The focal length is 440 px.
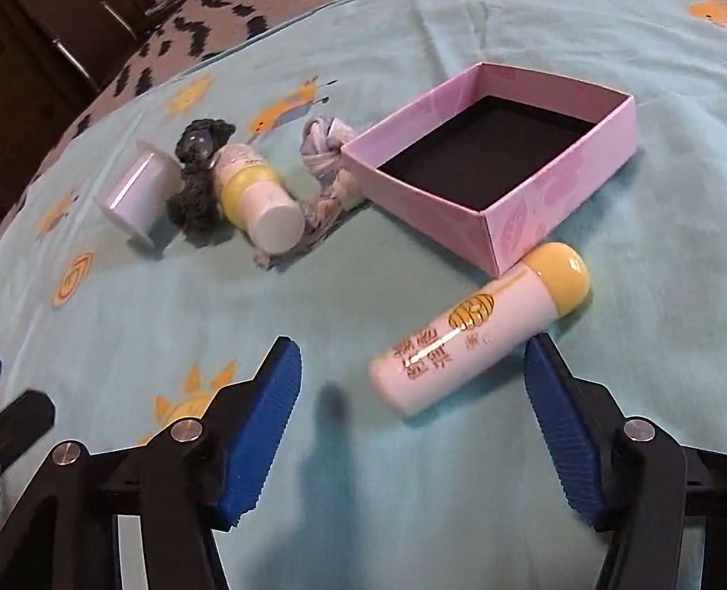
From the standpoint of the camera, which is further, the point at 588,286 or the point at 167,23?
the point at 167,23

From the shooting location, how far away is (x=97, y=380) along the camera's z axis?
7.52 inches

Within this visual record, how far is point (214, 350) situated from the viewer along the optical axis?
16.9 cm

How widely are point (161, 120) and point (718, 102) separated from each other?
430mm

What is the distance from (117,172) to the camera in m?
0.340

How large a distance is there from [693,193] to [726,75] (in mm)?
86

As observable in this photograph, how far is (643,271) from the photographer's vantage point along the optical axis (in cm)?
10.8

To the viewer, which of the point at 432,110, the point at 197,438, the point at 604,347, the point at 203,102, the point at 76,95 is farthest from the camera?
the point at 76,95

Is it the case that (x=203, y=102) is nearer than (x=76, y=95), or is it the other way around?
(x=203, y=102)

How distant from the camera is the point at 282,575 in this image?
0.108 m

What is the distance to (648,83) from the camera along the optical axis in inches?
5.63

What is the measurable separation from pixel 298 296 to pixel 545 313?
92 mm

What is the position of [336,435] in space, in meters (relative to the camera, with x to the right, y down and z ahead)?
(-0.009, 0.042, 0.128)

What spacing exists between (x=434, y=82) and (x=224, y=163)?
11.5 cm

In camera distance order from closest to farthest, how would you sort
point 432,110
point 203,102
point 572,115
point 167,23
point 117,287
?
point 572,115
point 432,110
point 117,287
point 203,102
point 167,23

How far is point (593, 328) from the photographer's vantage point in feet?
0.356

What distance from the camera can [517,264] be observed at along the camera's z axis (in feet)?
0.373

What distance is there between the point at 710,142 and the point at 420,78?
0.153 metres

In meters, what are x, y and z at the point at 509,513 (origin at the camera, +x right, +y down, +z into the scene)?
(0.034, 0.054, 0.093)

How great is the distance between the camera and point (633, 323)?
10.2 centimetres

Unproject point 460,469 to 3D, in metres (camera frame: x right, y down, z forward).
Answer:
(0.024, 0.046, 0.106)

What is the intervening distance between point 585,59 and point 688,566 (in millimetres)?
206

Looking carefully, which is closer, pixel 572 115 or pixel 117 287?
pixel 572 115
